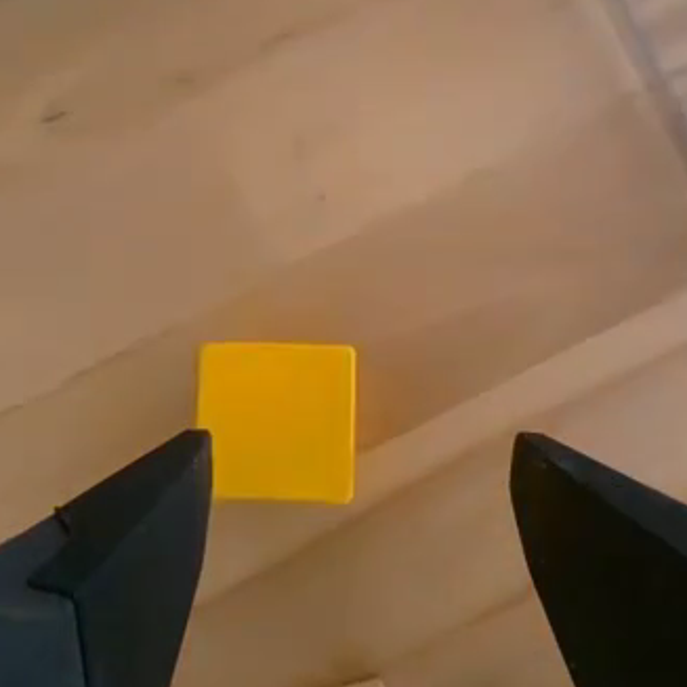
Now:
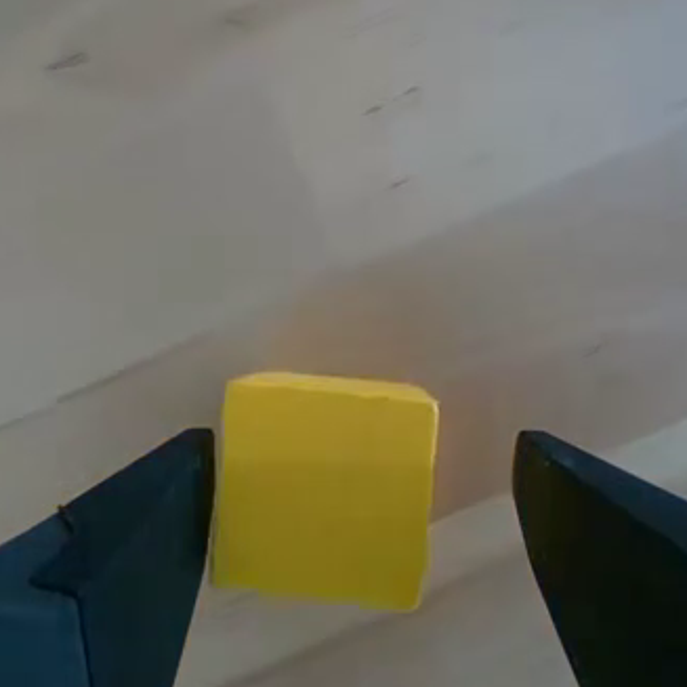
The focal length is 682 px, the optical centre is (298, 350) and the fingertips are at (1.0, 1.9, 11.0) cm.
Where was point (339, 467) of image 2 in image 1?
[287, 405]
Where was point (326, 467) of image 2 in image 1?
[278, 405]
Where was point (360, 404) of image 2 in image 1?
[298, 357]
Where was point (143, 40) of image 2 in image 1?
[114, 99]
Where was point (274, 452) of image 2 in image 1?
[239, 398]
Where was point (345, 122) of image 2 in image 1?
[275, 157]
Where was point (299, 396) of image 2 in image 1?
[255, 356]
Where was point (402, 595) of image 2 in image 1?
[337, 490]
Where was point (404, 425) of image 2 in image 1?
[331, 370]
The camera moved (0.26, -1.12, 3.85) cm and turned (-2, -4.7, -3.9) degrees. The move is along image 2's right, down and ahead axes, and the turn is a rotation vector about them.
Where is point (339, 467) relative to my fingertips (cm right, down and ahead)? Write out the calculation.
Match in image 1: (287, 405)
Lens distortion: small
Corrected for the turn = (287, 405) rotated by (2, 4.7, 3.9) degrees = (340, 382)
Shift in y = 382 − 467 = -85 px
Pixels from centre = 382 − 350 = 32 px
Depth = (focal length × move down − pixels from centre × move ahead) ÷ shift = (682 × (-1.12) − 32 × 3.85) ÷ (-85) = (-763.84 − 123.2) ÷ (-85) = -887.04 ÷ (-85) = 10.4 cm
Right of the camera = (x − centre x) × depth ÷ focal length = (339 − 298) × 10.4 ÷ 682 = 0.6 cm
Down from the camera = (y − centre y) × depth ÷ focal length = (467 − 350) × 10.4 ÷ 682 = 1.8 cm
From the fingertips = (right, down, depth) − fingertips = (0.6, 1.8, 10.4) − (1.0, 1.9, 11.0) = (-0.4, -0.1, -0.6) cm
Between the fingers? yes
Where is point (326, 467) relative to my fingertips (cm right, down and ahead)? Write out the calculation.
Match in image 1: (278, 405)
Lens distortion: small
Corrected for the turn = (278, 405) rotated by (2, 4.7, 3.9) degrees = (331, 382)
Shift in y = 382 − 467 = -85 px
Pixels from centre = 382 − 350 = 32 px
Depth = (focal length × move down − pixels from centre × move ahead) ÷ shift = (682 × (-1.12) − 32 × 3.85) ÷ (-85) = (-763.84 − 123.2) ÷ (-85) = -887.04 ÷ (-85) = 10.4 cm
Right of the camera = (x − centre x) × depth ÷ focal length = (326 − 298) × 10.4 ÷ 682 = 0.4 cm
Down from the camera = (y − centre y) × depth ÷ focal length = (467 − 350) × 10.4 ÷ 682 = 1.8 cm
From the fingertips = (right, down, depth) − fingertips = (0.4, 1.8, 10.4) − (1.0, 1.9, 11.0) = (-0.6, -0.1, -0.6) cm
Between the fingers? yes
